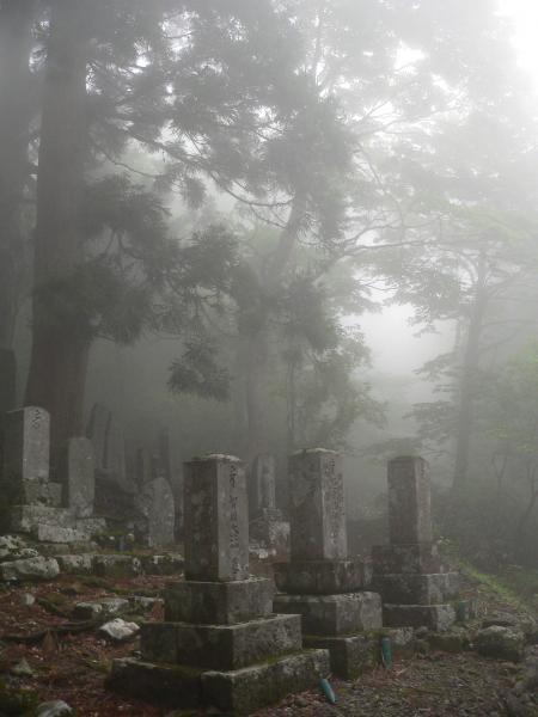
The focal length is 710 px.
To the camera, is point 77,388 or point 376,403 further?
point 376,403

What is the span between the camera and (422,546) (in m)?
9.24

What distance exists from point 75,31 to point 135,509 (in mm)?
9210

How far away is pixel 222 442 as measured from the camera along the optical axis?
2120cm

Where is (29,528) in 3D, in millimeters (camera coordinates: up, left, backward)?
(-2308, 3247, -9664)

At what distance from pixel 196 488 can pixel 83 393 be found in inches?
314

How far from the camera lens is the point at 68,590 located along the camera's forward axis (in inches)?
324

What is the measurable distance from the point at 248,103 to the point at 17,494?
947cm

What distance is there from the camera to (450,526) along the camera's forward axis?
17.1m

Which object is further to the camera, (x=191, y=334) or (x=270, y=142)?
(x=191, y=334)

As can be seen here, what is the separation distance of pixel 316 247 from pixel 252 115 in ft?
17.7

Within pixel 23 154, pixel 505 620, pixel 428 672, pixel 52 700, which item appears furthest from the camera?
pixel 23 154

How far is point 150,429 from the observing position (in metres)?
21.9

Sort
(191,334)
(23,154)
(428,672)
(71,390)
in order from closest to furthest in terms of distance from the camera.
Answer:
1. (428,672)
2. (71,390)
3. (23,154)
4. (191,334)

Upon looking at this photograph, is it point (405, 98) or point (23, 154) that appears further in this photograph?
point (405, 98)

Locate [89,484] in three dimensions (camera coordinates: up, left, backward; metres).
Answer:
(-2.02, 2.87, -11.40)

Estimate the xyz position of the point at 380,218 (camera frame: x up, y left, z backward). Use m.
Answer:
(4.26, -3.39, -21.66)

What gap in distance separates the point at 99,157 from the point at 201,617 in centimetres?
1872

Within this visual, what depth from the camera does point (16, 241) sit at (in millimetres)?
16719

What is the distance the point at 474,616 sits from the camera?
966cm

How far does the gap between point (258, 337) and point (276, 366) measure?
364cm

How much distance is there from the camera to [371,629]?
7.48 metres

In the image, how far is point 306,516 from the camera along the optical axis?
7.53 meters
